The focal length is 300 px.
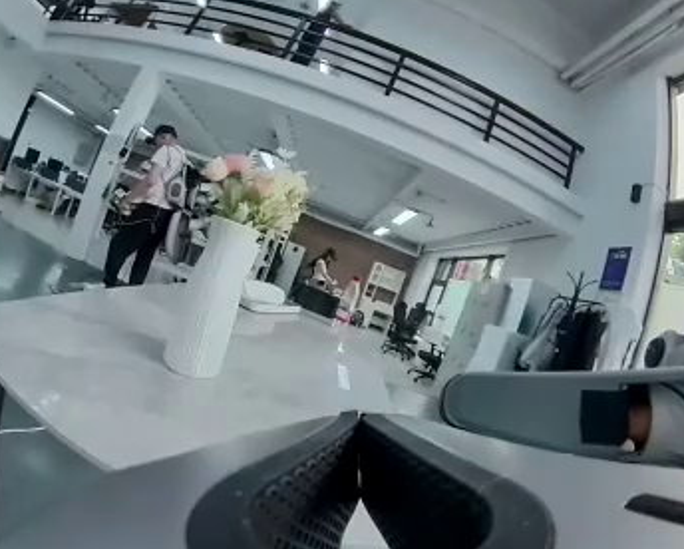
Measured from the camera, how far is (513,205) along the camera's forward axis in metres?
3.143

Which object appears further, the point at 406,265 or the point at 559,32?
the point at 406,265

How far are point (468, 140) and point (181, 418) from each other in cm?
349.2

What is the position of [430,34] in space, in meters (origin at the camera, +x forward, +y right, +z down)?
(3.284, 1.155, -3.226)

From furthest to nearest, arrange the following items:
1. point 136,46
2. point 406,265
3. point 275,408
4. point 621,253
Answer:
point 406,265 > point 136,46 > point 621,253 > point 275,408

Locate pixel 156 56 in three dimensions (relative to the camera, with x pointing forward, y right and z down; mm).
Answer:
(2817, -2259, -2591)

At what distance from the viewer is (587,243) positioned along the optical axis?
2852mm

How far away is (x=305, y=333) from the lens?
38.47 inches

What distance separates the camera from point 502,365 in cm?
309.7

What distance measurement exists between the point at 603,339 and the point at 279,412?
2871 millimetres

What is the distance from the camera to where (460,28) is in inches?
129.50

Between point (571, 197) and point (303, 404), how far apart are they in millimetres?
3980

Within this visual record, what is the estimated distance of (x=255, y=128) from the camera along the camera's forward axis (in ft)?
14.660

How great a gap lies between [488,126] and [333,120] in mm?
1947

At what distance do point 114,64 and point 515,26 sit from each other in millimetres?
5686

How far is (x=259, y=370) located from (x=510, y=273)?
4.623 meters

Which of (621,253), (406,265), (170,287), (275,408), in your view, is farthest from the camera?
(406,265)

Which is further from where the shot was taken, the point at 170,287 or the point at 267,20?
the point at 267,20

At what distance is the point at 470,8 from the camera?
3198 mm

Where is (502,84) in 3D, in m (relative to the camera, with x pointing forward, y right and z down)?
(3.331, 2.137, -2.574)

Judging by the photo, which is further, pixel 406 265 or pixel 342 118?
pixel 406 265

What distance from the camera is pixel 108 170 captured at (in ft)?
9.564

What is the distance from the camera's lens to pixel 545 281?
3.395 m
